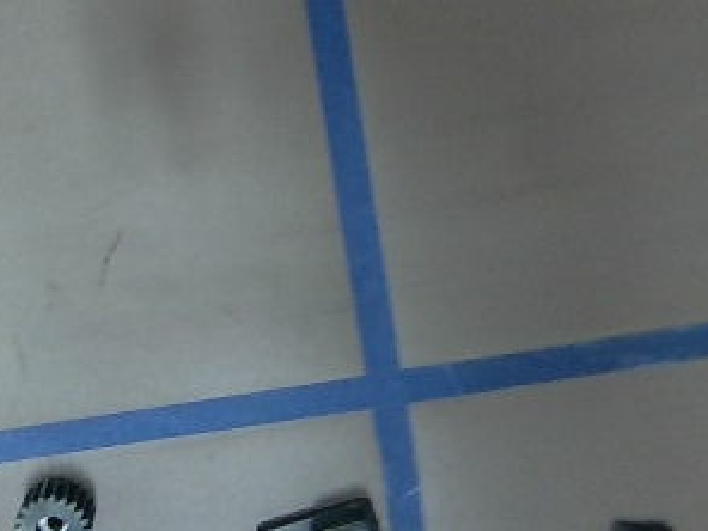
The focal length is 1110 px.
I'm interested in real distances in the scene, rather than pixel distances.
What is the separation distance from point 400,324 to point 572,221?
0.06 metres

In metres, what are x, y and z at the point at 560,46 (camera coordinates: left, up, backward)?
(-0.056, 0.060, -0.309)

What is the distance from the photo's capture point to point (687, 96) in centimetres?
31.6

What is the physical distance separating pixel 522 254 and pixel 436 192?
3.1 centimetres

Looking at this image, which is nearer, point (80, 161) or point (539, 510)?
point (80, 161)

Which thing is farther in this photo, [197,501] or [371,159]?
[197,501]

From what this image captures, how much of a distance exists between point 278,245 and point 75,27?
8.5 centimetres

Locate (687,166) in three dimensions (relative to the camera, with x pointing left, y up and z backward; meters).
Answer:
(-0.092, 0.028, -0.321)

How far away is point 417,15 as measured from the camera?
30.4cm

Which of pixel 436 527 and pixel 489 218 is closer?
pixel 489 218

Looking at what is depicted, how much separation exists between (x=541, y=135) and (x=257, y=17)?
0.281 feet

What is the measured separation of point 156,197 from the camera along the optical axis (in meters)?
0.31

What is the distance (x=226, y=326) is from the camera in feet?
1.07

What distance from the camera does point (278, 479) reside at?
0.34 metres

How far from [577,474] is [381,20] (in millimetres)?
146

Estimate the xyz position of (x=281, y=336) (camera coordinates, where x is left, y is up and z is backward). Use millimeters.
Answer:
(21, -20, -327)

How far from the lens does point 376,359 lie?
1.086 ft

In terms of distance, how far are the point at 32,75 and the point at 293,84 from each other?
74 millimetres

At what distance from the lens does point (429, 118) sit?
12.29 inches

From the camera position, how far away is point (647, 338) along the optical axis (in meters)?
0.34

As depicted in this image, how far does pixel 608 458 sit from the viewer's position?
1.128 ft
